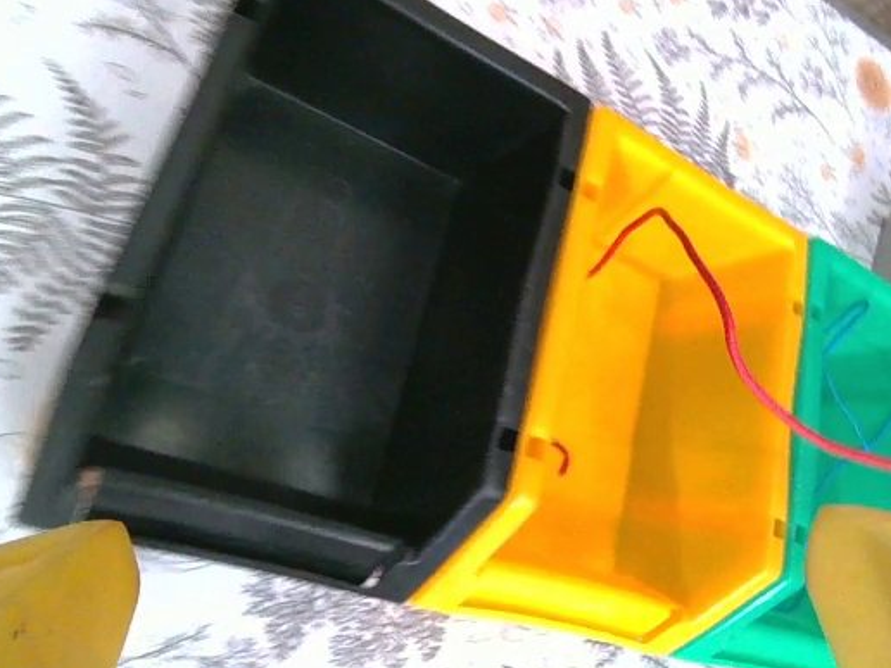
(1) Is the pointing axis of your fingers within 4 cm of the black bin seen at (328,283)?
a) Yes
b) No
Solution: b) No
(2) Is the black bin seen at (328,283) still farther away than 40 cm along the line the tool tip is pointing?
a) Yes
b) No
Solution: b) No
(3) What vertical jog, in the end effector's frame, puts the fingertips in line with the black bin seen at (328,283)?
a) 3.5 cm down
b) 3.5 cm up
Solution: a) 3.5 cm down
